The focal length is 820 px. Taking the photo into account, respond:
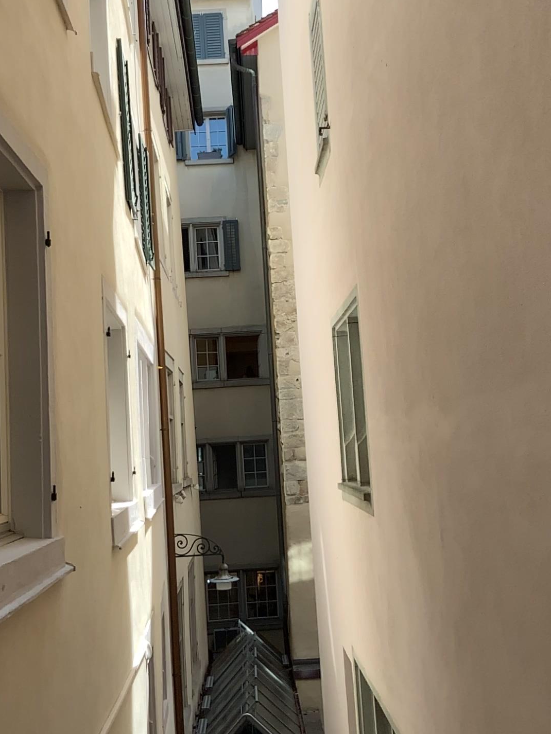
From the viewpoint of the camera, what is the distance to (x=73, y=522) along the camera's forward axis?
4.01 metres

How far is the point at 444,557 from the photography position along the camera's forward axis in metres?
3.39

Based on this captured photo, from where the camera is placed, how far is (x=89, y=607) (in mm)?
4102

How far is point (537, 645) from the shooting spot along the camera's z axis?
2340 millimetres

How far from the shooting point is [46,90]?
12.2 ft

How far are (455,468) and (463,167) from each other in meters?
1.13

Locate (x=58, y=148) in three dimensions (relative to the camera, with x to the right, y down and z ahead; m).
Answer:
(-1.03, -1.04, 3.88)

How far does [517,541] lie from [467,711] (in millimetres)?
1022

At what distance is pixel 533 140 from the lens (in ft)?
6.96

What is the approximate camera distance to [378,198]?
433 cm

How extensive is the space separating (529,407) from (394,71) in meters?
2.06

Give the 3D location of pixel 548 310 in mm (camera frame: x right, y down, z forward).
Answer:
(703, -146, 2120)

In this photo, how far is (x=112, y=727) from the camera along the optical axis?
4545mm

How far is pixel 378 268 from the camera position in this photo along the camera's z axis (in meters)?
4.49

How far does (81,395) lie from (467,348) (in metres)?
2.27

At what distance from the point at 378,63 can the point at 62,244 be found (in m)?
1.83

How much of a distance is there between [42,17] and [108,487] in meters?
2.60

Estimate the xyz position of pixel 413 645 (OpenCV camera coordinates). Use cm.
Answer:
(68, 137, 406)
